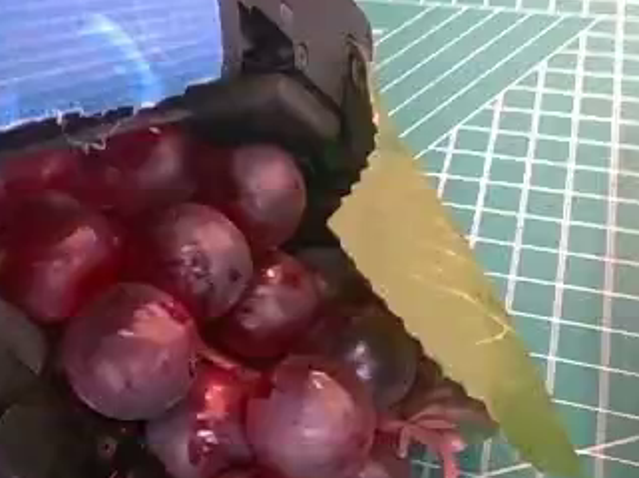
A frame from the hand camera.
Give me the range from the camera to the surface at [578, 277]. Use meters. 0.175 meters
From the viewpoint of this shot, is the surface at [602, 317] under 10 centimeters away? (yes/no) no
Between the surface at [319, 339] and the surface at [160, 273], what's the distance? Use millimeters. 27 millimeters
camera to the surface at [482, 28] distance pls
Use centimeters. 24.6 centimeters
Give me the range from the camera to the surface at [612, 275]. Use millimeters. 175 millimeters
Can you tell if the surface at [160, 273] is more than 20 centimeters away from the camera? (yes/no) no
